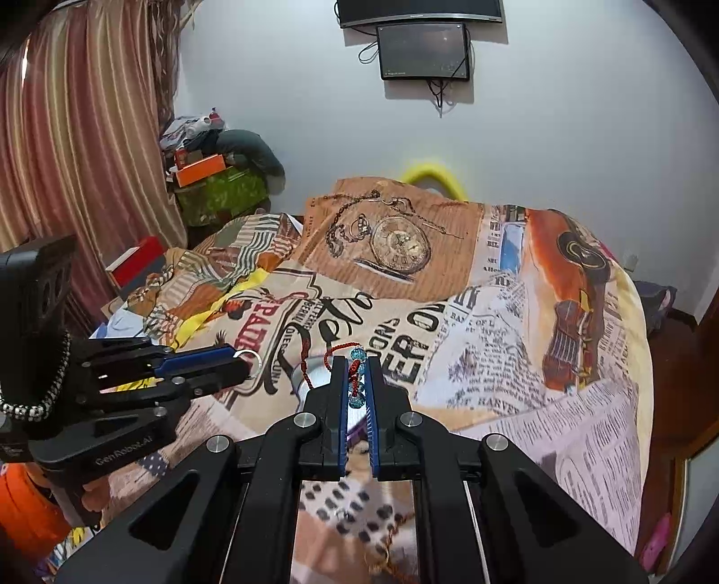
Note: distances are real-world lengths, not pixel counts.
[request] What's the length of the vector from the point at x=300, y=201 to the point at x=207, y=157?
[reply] 666 mm
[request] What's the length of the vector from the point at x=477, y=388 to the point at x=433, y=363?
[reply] 61 mm
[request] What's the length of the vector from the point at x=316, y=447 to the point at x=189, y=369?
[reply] 110 mm
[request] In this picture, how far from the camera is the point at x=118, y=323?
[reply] 652 mm
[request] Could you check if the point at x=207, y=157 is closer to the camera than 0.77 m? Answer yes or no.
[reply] no
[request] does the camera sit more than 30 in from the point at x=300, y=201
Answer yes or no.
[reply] yes
